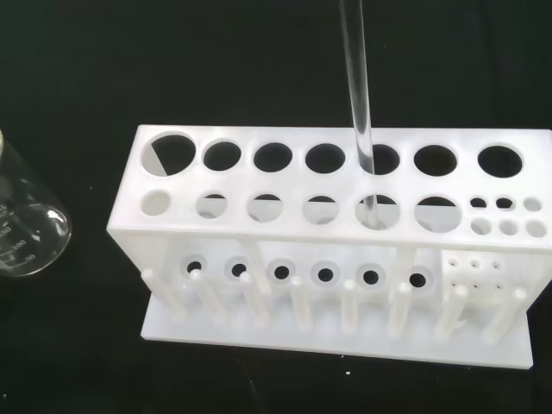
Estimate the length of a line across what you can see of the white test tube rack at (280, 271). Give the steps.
Actual span ≈ 13.1 cm
Edge pixels: (328, 352), (331, 129)
Apparent span = √((331 − 328)² + (352 − 129)²) = 223 px
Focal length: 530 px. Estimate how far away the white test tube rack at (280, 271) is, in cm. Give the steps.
Distance from the camera = focal length × actual span ÷ apparent span = 530 × 13.1 ÷ 223 = 31.1 cm
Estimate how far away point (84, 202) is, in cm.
39.4
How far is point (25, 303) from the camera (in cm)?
35.5
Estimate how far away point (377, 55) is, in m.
0.443
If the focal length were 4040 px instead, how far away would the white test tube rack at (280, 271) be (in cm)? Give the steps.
Distance from the camera = focal length × actual span ÷ apparent span = 4040 × 13.1 ÷ 223 = 237.3 cm
